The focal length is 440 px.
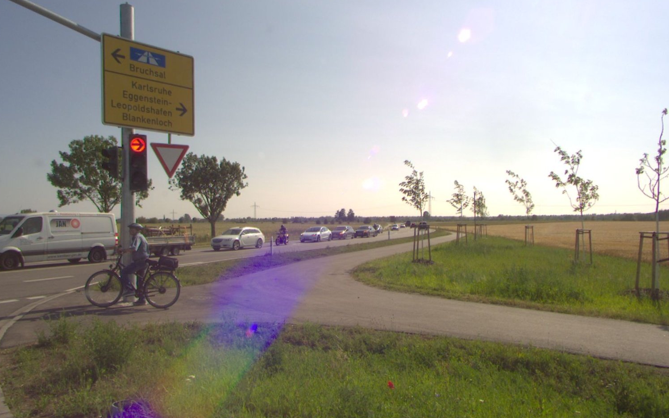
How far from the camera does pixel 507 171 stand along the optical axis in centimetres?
3827

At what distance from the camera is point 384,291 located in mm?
12370

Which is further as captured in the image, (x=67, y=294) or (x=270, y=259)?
(x=270, y=259)

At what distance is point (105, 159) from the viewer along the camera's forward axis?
34.9 metres

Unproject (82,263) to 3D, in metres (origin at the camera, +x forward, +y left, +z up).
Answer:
(18.71, 11.19, -2.33)

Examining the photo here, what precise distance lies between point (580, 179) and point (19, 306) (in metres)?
22.4

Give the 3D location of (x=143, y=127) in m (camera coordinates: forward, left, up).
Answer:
(9.09, 4.05, 1.65)

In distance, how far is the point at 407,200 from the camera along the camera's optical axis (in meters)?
21.6

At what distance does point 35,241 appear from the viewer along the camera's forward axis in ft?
56.7

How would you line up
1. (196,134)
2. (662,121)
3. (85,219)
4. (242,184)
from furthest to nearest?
(242,184) → (85,219) → (662,121) → (196,134)

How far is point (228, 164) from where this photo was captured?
158 ft

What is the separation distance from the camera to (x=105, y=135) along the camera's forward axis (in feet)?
120

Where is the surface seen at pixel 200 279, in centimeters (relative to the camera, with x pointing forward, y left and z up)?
(1331, 417, -210)

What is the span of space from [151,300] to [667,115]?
48.3 feet

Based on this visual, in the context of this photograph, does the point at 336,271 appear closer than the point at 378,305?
No

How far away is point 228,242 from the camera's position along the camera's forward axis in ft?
93.4

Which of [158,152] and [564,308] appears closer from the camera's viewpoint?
[158,152]

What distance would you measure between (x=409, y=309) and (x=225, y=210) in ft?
148

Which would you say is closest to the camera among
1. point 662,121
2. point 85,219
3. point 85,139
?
point 662,121

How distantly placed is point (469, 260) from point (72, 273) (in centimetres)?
1876

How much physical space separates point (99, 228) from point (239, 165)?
30.7 meters

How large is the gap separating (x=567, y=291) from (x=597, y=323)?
2639 mm

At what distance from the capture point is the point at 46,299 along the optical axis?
30.0ft
